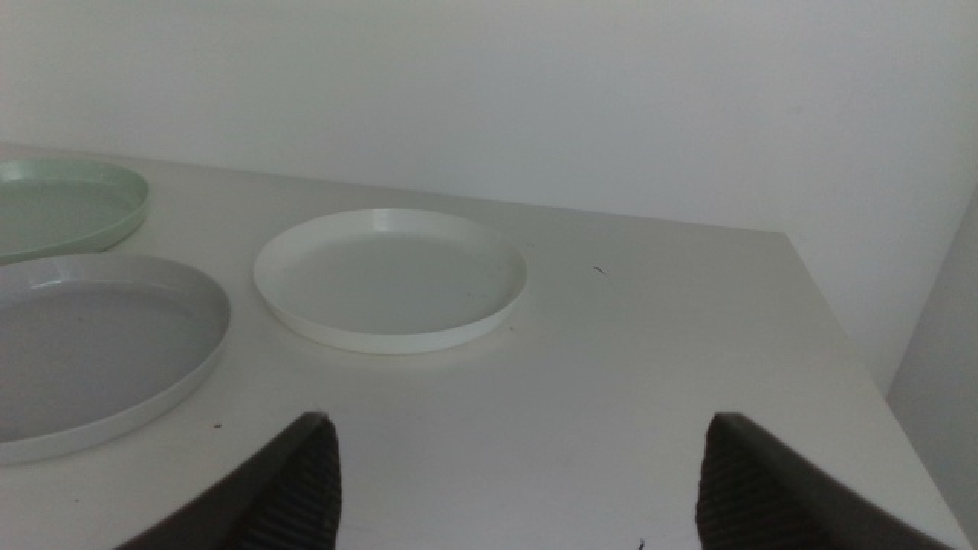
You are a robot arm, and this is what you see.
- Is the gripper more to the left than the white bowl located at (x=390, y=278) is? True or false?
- false
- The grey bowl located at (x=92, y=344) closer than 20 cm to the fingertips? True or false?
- false
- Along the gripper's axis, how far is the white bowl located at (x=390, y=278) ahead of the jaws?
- about 0.364 m
